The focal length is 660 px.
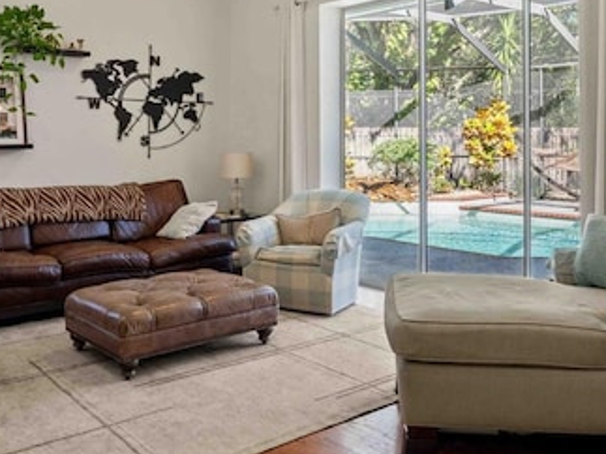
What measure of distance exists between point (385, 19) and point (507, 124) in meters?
1.47

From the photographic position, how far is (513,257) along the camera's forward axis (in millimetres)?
4685

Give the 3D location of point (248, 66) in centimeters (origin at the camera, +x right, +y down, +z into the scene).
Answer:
(-52, -155, 624)

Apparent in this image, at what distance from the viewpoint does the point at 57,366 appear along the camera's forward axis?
3.60m

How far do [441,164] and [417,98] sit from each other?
1.84 feet

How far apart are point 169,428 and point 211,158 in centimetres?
392

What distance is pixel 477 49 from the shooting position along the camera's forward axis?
4.71 metres

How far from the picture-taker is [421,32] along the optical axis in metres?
5.04

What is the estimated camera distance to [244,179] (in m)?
6.31

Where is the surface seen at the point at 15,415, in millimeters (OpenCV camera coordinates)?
(-1257, 817, 2994)

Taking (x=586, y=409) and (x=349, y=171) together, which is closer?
(x=586, y=409)

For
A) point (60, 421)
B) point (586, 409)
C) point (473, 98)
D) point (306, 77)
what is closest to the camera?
point (586, 409)

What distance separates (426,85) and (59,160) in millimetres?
3061

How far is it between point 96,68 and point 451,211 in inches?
126

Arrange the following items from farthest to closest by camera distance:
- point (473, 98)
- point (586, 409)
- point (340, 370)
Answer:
1. point (473, 98)
2. point (340, 370)
3. point (586, 409)

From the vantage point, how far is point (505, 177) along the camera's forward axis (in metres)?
4.62

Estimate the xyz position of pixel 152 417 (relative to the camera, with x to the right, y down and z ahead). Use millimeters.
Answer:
(-652, 818, 2968)

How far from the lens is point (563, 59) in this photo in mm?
4180

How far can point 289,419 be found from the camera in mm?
2946

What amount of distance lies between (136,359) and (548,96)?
9.91ft

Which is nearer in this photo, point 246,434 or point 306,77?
point 246,434

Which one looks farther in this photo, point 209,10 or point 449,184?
point 209,10

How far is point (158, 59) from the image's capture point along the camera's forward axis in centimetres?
594
